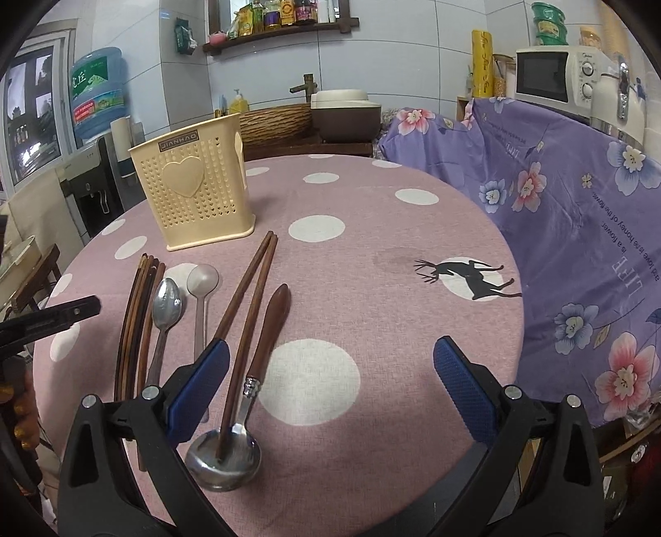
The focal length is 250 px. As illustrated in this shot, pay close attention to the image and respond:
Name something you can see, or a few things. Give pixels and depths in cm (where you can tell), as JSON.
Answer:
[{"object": "cream perforated utensil holder", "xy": [194, 182], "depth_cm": 25.7}, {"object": "wooden-handled ladle", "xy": [225, 455], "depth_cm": 10.4}, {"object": "purple flowered cloth", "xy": [578, 248]}, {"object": "metal spoon", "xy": [166, 306], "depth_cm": 20.0}, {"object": "microwave", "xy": [545, 74]}, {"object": "pale translucent spoon", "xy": [203, 281], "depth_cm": 23.2}]

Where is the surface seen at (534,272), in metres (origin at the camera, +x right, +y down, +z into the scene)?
(0.533, 0.016, 0.509)

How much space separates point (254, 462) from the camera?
0.103 meters

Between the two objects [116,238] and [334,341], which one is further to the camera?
[116,238]

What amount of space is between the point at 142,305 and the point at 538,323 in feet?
2.459

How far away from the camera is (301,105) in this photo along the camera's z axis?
0.791 metres

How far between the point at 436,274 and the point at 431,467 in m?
0.174

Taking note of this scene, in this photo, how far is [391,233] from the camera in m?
0.298

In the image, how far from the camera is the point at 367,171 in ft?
1.641

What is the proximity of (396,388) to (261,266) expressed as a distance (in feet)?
0.601

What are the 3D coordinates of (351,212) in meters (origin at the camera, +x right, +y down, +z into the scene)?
(0.028, -0.075, 0.347)

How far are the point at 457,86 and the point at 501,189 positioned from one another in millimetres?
687

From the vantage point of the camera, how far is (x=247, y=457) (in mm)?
105

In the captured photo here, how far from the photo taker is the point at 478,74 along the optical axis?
2.375 feet

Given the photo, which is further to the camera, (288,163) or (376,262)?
(288,163)

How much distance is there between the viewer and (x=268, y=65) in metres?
0.932

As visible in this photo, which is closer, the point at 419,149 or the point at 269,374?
the point at 269,374

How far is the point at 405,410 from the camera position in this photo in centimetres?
13.4
